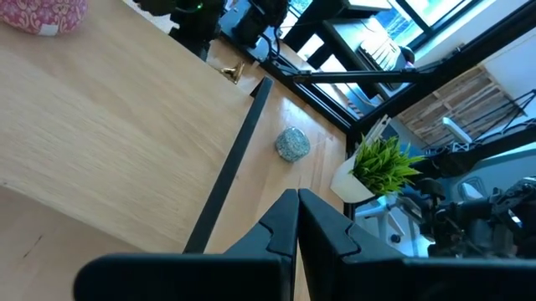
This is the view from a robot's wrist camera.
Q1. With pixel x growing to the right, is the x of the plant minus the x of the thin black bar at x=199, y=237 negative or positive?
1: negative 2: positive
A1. 2

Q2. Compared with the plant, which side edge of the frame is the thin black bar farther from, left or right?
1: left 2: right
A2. 2

